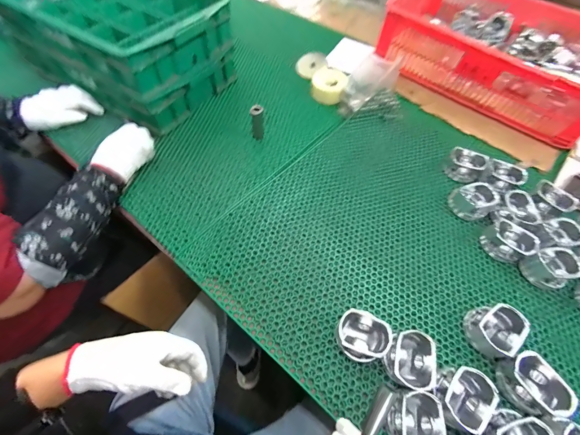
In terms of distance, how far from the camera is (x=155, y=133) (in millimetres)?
635

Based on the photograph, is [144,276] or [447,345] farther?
[144,276]

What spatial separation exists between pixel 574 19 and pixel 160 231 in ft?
4.255

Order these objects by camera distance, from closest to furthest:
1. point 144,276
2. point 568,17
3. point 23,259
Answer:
1. point 23,259
2. point 144,276
3. point 568,17

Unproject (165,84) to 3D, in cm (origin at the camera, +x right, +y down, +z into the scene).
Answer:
(-27.2, -29.0, 57.6)

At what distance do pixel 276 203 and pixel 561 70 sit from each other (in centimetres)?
82.0

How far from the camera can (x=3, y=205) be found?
464mm

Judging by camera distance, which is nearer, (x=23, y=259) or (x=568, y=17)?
(x=23, y=259)

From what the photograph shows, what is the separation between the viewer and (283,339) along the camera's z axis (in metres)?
0.427

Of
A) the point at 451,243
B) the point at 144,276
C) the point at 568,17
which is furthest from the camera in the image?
the point at 568,17

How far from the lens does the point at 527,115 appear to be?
68.1 centimetres

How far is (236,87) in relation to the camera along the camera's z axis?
0.754 metres

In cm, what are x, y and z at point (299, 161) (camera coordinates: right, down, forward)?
(2.3, -13.2, 62.0)

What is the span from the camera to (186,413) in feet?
1.595

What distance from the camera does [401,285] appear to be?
1.577ft

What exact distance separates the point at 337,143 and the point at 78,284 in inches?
27.43

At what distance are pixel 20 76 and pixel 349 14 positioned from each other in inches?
45.97

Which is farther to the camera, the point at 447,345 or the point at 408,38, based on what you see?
the point at 408,38

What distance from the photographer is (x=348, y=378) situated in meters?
0.405

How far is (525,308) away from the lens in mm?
468

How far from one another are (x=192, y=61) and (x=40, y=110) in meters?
0.368

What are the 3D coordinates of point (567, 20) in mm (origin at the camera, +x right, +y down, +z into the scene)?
(846, -602, 808)

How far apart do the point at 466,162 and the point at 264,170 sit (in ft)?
1.498
